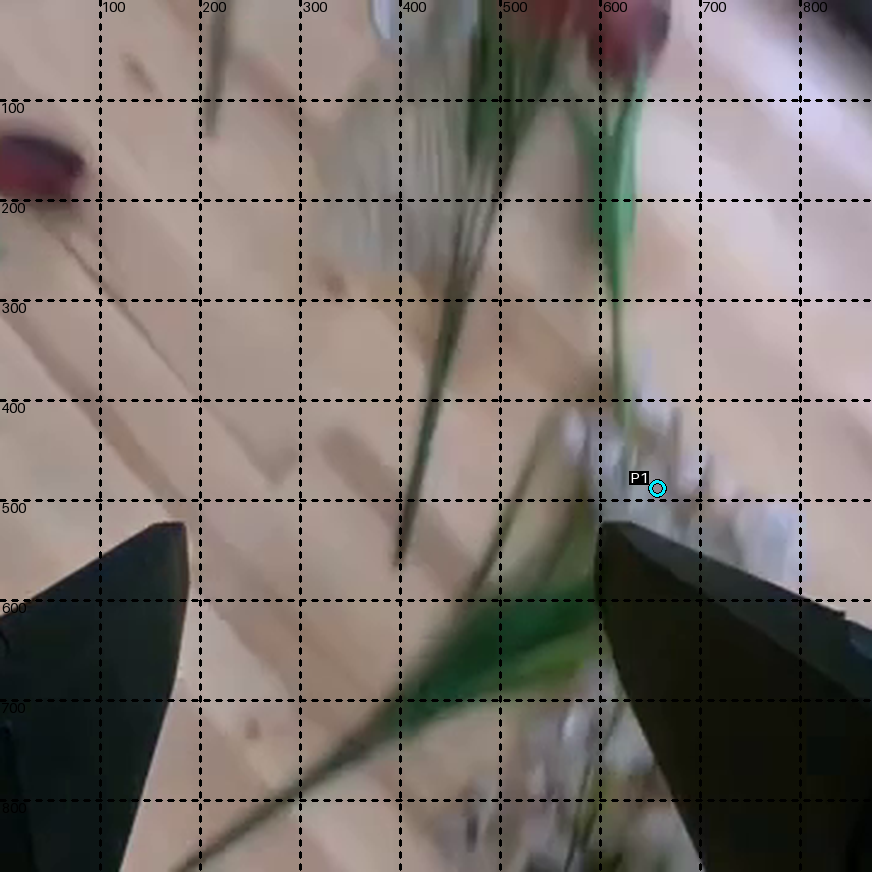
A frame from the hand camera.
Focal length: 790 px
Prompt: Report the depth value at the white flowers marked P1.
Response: 14.0 inches

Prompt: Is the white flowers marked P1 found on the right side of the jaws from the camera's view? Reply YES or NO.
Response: YES

